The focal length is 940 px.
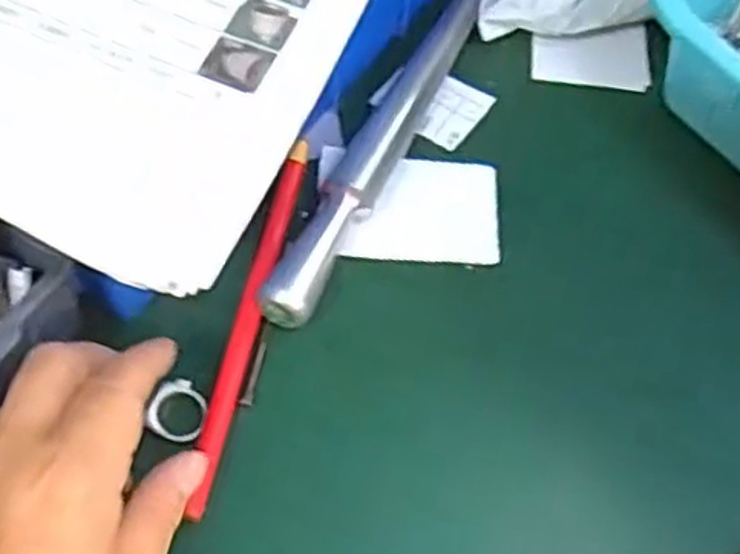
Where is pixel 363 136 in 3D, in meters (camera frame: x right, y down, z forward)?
(-0.003, -0.060, 0.402)

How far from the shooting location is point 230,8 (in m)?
0.33

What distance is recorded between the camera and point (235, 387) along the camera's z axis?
0.35 m

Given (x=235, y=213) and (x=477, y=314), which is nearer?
(x=235, y=213)

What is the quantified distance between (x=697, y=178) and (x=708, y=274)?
0.170 feet

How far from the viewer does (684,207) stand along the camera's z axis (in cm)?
42.0

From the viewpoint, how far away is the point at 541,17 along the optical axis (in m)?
0.44

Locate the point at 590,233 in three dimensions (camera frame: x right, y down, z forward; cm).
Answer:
(9.5, -1.9, 40.8)

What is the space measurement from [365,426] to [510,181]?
131 mm

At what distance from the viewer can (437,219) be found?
15.72 inches

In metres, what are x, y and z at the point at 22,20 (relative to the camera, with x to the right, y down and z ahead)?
(-0.120, -0.089, 0.325)

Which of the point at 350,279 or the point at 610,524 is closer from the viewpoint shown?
the point at 610,524

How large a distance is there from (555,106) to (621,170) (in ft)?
0.14

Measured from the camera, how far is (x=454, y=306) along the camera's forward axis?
384 millimetres

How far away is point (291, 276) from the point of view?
36.4 centimetres

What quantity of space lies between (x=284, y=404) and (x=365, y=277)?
63 mm

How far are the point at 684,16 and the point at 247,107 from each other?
0.612 feet

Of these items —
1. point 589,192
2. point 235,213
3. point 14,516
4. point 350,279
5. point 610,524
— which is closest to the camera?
point 14,516

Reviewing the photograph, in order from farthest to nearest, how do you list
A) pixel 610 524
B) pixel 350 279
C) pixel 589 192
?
pixel 589 192 → pixel 350 279 → pixel 610 524

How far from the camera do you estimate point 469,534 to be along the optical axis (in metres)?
0.35

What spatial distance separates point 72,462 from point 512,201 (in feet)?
0.72

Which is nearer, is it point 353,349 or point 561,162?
point 353,349

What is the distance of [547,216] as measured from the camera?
40.9 centimetres
